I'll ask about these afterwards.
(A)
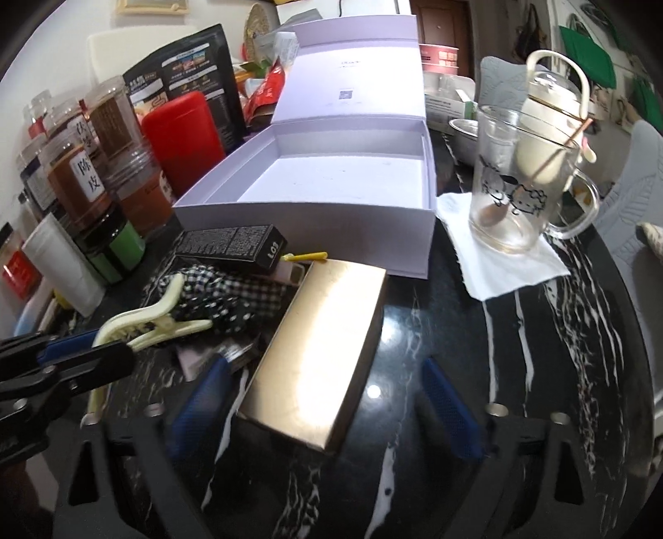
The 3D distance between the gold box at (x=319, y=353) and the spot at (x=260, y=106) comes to 0.409 meters.
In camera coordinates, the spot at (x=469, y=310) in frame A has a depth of 0.154 meters.
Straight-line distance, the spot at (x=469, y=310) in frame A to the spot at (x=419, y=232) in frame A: 0.065 meters.
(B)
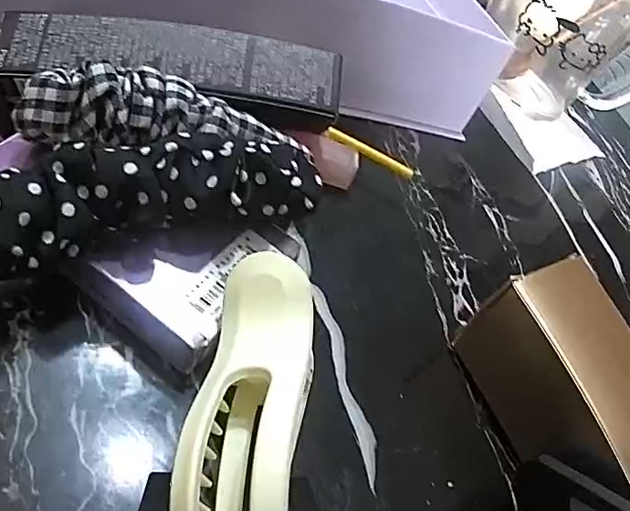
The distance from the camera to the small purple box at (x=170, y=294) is 0.134 meters.
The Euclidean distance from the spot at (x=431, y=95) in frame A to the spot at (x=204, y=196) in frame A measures 0.426 meters.
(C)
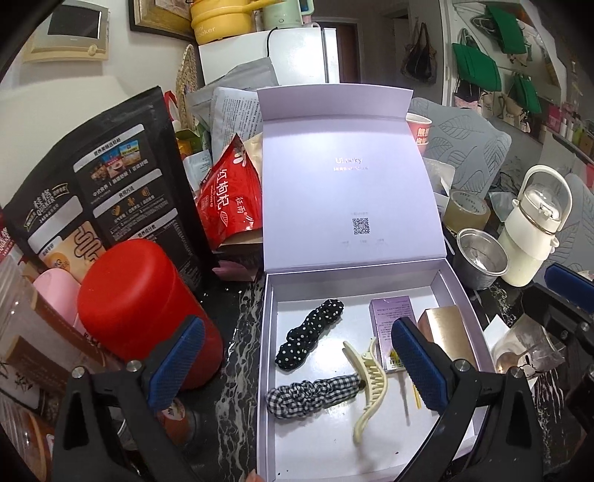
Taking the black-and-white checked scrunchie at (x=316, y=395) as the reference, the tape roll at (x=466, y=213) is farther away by 0.139 meters.
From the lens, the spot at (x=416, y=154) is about 0.267 meters away.
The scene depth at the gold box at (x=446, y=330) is 0.189 meters.
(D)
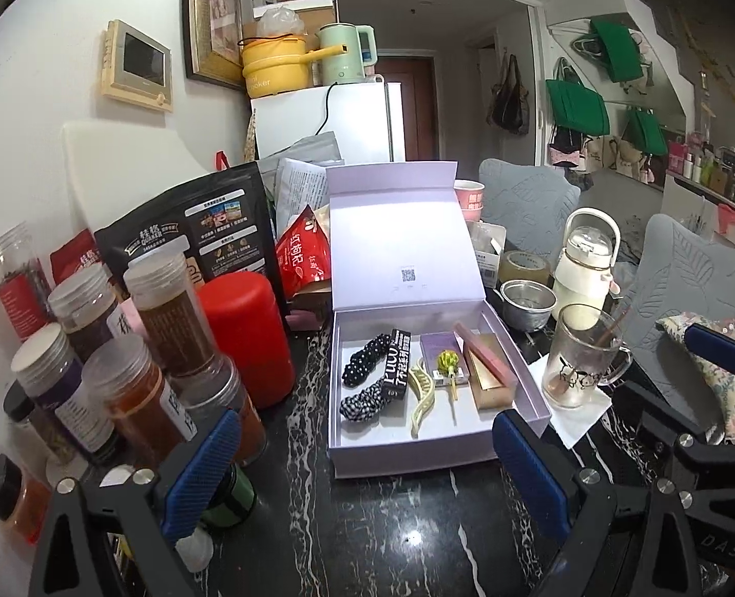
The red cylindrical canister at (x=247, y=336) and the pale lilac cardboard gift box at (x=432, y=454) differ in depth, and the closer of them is the pale lilac cardboard gift box.
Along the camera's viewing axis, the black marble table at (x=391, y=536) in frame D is 0.224 meters out.
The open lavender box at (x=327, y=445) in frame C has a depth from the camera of 0.155 meters.
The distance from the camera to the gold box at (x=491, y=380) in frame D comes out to 0.327 meters.
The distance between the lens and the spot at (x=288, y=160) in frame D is 0.592 meters.
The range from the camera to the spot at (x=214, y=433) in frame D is 0.087 meters.
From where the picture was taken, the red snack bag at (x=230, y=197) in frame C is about 0.275 meters away.
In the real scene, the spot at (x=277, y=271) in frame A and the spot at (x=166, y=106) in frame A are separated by 0.292 meters, point to point.
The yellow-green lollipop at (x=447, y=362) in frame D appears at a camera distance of 0.363 meters.
